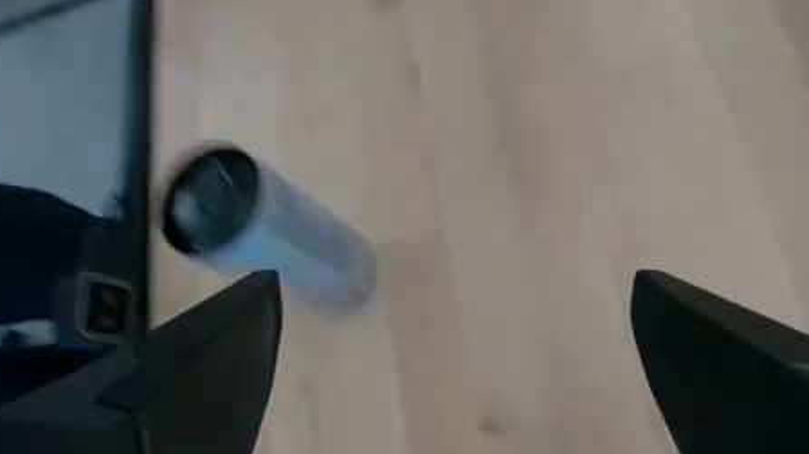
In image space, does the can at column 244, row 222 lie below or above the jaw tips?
Above
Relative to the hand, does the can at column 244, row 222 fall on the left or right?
Left
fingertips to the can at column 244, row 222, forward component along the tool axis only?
14.2 cm
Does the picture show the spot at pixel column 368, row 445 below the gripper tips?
Yes
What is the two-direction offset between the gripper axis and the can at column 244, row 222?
Left 8.0 cm / down 4.0 cm
